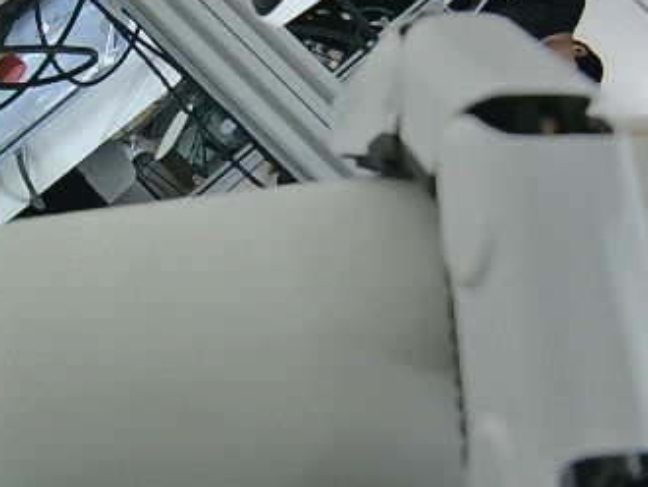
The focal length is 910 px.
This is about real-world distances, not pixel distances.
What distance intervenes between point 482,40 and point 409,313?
4.0cm

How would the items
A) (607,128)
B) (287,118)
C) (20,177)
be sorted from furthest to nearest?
(20,177) → (287,118) → (607,128)

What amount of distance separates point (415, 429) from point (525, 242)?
0.089 ft

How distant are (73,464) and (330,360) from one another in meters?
0.033

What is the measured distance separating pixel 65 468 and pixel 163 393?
0.051 feet

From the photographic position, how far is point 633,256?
0.093m

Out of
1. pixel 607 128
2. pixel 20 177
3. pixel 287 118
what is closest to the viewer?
pixel 607 128

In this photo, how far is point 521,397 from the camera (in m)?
0.091

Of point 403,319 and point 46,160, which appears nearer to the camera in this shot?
point 403,319

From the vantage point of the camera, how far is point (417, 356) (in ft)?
0.359

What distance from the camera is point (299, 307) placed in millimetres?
110

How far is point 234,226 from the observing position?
117mm

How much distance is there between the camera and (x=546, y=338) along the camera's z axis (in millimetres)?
91

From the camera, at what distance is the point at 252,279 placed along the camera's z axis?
0.111 metres

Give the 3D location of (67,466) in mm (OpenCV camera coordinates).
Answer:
(-31, 27, 106)

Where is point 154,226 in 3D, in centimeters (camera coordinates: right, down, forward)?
(-2.2, -0.2, 11.7)

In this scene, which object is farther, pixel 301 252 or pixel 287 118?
pixel 287 118

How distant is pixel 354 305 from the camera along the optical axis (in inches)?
4.35

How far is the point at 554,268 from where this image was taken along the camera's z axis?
0.093 meters

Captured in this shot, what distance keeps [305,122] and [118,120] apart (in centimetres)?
73.3

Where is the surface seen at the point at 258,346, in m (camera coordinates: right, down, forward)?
(-0.008, 0.012, 0.107)

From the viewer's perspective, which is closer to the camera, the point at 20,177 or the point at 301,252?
the point at 301,252

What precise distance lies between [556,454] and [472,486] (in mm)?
13
